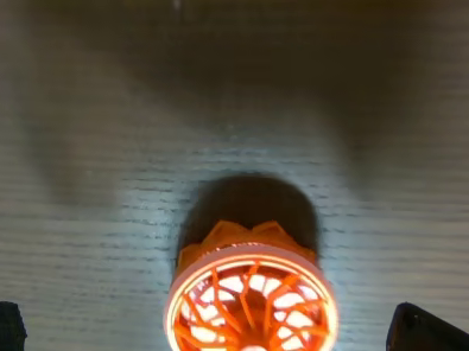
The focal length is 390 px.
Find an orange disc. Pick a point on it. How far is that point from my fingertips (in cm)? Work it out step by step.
Where the fingertips would meet: at (194, 324), depth ≈ 9.5 cm
Orange disc: at (249, 311), depth ≈ 11.0 cm
Ahead = object depth − fingertip depth = 11.0 − 9.5 = 1.5 cm
Right of the fingertips ≈ 1.6 cm
Down from the fingertips ≈ 0.1 cm
Total distance = √(ahead² + right² + down²) = √(1.5² + 1.6² + 0.1²) = 2.2 cm
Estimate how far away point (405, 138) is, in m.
0.116
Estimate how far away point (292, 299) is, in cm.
11.0
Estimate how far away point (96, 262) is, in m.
0.137
